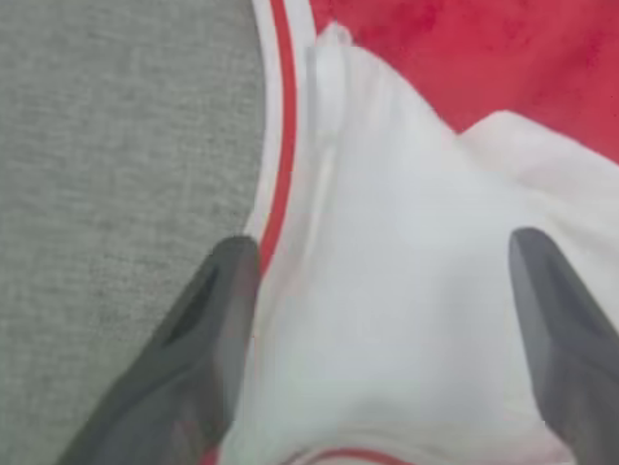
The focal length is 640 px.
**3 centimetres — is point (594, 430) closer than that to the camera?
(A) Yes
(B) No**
B

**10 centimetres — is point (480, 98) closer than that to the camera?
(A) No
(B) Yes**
A

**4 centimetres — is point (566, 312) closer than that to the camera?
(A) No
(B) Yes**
A

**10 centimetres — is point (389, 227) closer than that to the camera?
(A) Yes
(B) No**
B

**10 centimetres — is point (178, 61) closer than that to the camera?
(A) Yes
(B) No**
B

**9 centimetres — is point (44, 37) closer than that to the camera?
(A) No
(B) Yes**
A

